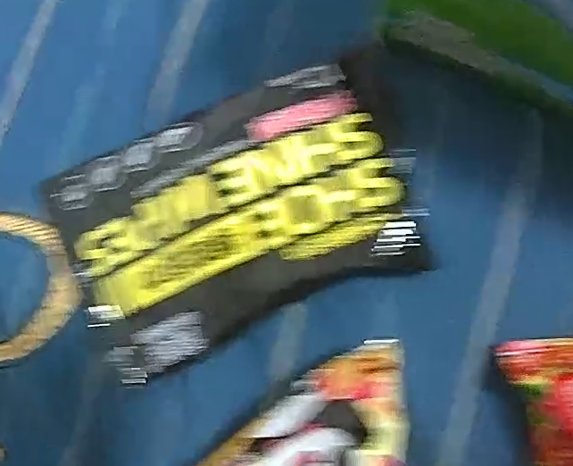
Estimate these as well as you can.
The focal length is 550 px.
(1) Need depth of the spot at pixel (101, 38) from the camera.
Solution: approx. 188 millimeters
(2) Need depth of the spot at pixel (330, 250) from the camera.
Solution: approx. 170 millimeters
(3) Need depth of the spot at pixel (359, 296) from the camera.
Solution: approx. 174 millimeters
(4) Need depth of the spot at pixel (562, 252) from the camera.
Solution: approx. 174 millimeters
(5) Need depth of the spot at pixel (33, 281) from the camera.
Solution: approx. 178 millimeters
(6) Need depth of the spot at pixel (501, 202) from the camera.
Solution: approx. 177 millimeters
